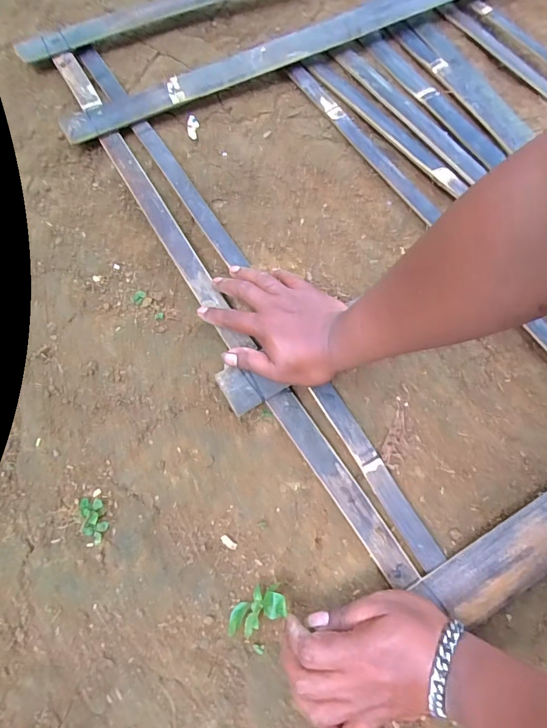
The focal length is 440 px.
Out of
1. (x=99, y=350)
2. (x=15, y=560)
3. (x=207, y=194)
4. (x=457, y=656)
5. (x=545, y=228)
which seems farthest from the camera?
(x=207, y=194)

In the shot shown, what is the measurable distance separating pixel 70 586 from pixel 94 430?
142 mm

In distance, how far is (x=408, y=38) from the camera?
2.264 feet

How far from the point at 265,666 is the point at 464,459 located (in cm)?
27.4

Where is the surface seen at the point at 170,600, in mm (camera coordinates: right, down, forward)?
(-92, 211, 388)

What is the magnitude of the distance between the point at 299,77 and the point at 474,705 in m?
0.735

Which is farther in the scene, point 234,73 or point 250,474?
point 234,73

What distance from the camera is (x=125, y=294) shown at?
50.1 cm

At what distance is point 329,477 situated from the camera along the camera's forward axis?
42.9 cm

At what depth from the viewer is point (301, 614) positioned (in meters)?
0.394

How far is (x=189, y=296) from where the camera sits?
509mm

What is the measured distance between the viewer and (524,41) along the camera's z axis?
724mm

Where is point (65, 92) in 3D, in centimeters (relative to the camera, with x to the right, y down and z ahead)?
(-28.3, -37.1, 59.3)

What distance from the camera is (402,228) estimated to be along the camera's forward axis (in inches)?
21.94

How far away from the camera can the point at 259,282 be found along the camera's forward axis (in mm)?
466

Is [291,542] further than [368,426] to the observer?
No

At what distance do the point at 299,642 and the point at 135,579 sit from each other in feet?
0.508

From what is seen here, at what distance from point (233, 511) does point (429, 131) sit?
576 millimetres

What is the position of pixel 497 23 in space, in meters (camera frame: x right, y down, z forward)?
(0.374, -0.569, 0.727)

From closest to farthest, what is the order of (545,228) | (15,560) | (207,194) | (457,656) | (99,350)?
1. (545,228)
2. (457,656)
3. (15,560)
4. (99,350)
5. (207,194)

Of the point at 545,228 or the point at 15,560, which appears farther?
the point at 15,560

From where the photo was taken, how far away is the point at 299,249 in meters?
0.544

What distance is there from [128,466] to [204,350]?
14.5 centimetres
